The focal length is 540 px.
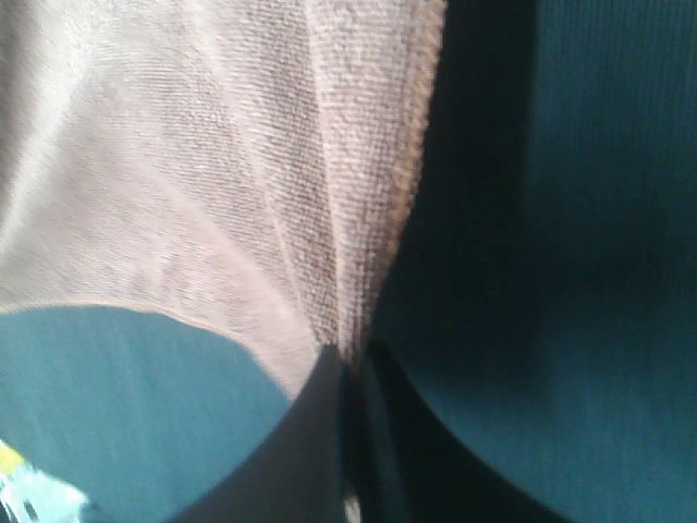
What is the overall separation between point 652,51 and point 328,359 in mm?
81

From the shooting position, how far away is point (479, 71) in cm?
11.3

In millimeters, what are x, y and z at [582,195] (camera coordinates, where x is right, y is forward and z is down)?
(48, 112, -10)

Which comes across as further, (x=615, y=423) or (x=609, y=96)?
(x=615, y=423)

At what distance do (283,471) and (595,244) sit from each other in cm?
7.9

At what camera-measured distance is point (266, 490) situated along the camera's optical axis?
0.067m

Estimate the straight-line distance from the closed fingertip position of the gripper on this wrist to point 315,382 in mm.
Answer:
25

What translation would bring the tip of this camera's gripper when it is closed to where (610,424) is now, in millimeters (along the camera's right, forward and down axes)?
(59, 5, 10)

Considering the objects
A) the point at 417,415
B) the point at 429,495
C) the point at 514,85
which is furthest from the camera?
the point at 514,85

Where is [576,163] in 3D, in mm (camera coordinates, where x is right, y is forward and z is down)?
(46, 110, -16)

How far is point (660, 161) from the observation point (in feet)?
0.334

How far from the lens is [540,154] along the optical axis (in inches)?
4.46

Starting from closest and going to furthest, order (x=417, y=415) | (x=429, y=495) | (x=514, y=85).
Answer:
(x=429, y=495) → (x=417, y=415) → (x=514, y=85)

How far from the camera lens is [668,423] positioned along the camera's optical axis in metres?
0.118

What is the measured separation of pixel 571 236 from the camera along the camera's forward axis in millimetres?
117

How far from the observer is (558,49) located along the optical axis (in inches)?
4.11

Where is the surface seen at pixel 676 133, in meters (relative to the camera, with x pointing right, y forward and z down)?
(0.059, 0.099, -0.020)

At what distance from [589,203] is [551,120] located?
1.9 cm

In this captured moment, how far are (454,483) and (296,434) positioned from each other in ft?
0.081

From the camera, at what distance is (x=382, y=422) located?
3.33 inches

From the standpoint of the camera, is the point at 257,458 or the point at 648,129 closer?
the point at 257,458

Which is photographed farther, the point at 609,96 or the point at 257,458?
the point at 609,96

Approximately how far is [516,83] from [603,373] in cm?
6.6

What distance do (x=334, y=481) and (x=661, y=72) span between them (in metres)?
0.087

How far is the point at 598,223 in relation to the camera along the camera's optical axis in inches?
4.43
